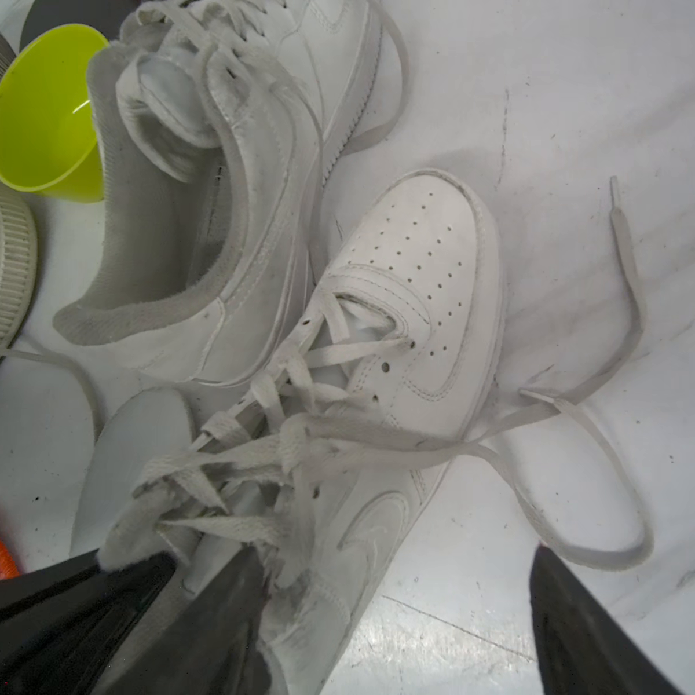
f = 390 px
**If the gripper wants to steer clear of the white sneaker at pixel (231, 90), which way should it move laterally? Return JSON.**
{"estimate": "right"}

**Suppose the gripper extends 300 millimetres forward. Do the fingertips end up short of the point level with the white sneaker at pixel (231, 90)? Return JSON.**
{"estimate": false}

**Down or up in the image: which way moves the gripper toward the white sneaker at pixel (231, 90)? Return JSON.**
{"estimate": "up"}

